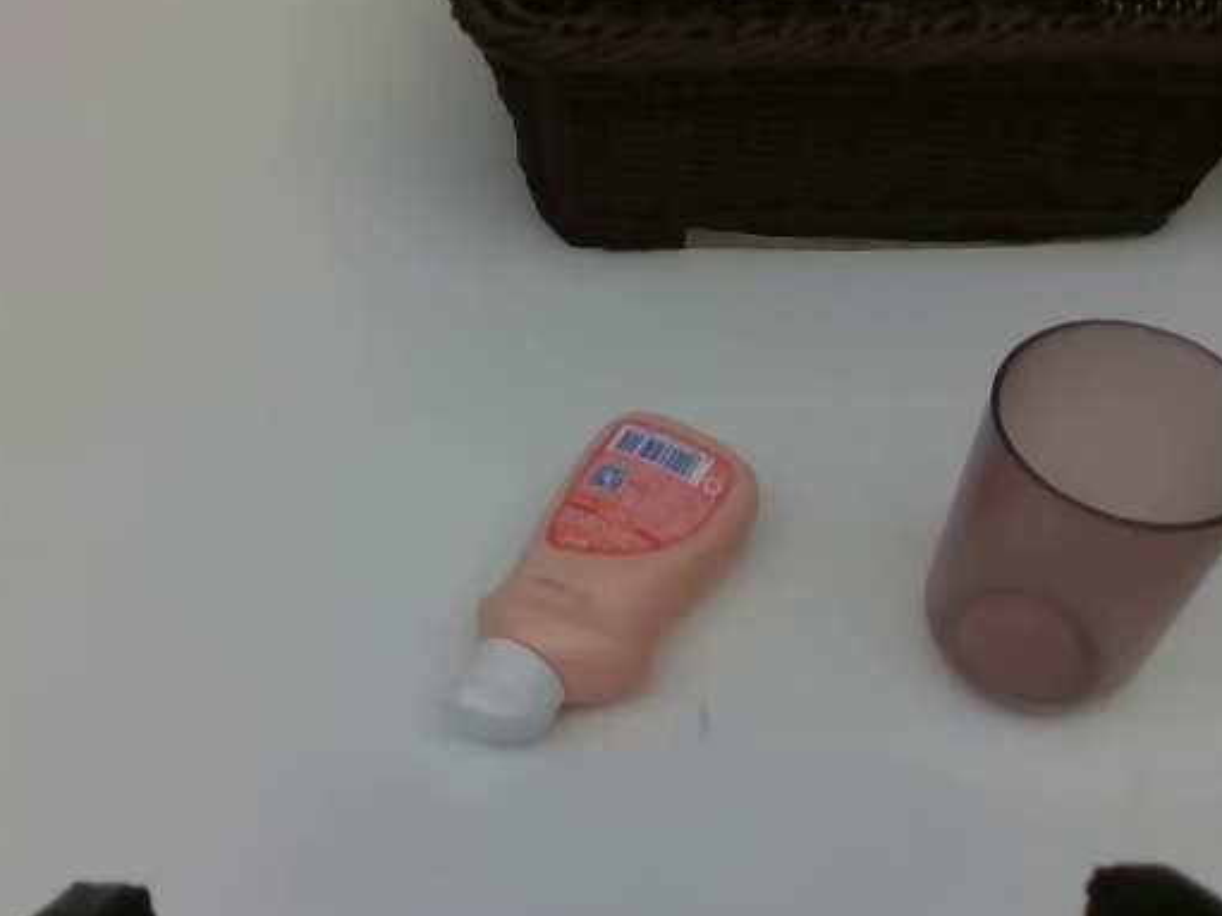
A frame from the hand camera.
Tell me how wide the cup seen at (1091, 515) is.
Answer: Roughly 6.8 cm.
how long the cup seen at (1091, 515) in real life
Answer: Roughly 11.1 cm.
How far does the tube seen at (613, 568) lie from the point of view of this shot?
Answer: Roughly 41.4 cm.
